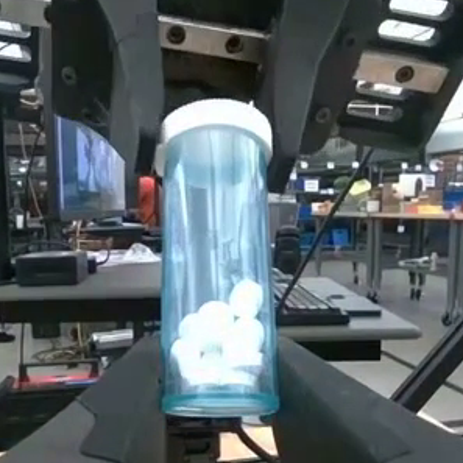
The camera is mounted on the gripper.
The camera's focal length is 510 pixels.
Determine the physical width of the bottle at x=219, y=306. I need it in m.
0.022 m
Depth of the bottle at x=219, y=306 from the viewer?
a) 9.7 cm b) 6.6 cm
a) 9.7 cm
